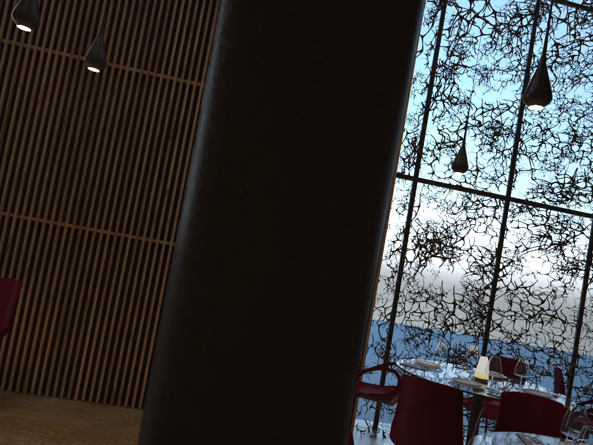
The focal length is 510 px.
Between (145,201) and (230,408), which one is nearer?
(230,408)

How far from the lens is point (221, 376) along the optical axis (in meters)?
0.61

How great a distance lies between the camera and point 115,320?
591 centimetres

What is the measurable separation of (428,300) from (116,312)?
3973 millimetres

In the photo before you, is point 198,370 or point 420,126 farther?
point 420,126

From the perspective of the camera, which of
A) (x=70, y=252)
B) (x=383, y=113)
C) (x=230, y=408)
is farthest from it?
(x=70, y=252)

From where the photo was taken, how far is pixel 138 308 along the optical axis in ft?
19.4

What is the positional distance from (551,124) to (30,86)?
6.79m

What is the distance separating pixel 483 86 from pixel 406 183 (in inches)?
67.4

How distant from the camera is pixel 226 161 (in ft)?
2.10

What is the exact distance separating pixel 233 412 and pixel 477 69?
291 inches

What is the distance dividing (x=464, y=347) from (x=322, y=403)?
6350 mm

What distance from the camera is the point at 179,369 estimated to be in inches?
24.9

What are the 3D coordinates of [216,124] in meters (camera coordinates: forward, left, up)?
(0.66, 0.10, 0.14)

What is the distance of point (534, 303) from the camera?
713 cm

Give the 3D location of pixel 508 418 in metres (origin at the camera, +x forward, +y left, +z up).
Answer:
(3.86, -1.59, -1.37)

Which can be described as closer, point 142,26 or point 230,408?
point 230,408

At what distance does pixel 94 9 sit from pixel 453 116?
474 cm

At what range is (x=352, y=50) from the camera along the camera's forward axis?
633mm

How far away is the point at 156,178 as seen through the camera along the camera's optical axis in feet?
19.6

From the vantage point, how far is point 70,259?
586 centimetres

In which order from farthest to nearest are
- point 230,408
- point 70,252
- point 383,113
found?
point 70,252 > point 383,113 > point 230,408

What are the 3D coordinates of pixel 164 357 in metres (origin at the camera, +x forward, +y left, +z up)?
(0.66, 0.17, -0.15)
